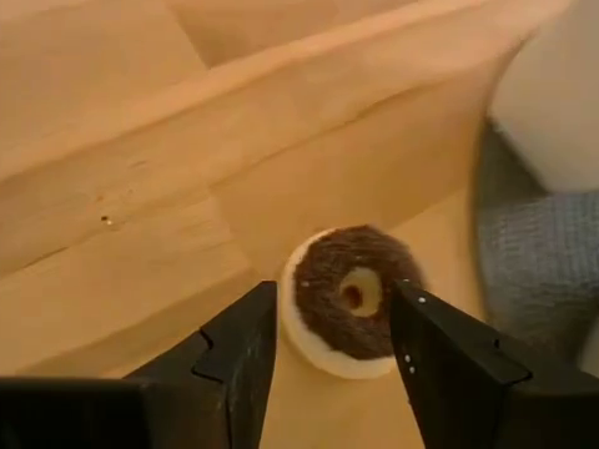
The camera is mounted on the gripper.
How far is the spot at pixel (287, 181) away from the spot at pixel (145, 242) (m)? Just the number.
0.058
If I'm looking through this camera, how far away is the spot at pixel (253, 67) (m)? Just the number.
0.172
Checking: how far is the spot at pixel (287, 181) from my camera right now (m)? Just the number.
0.158
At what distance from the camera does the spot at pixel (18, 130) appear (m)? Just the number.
0.135
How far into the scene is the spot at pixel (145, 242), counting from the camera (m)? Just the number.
0.134
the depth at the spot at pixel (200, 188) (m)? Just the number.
0.147
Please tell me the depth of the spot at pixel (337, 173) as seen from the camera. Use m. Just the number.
0.166
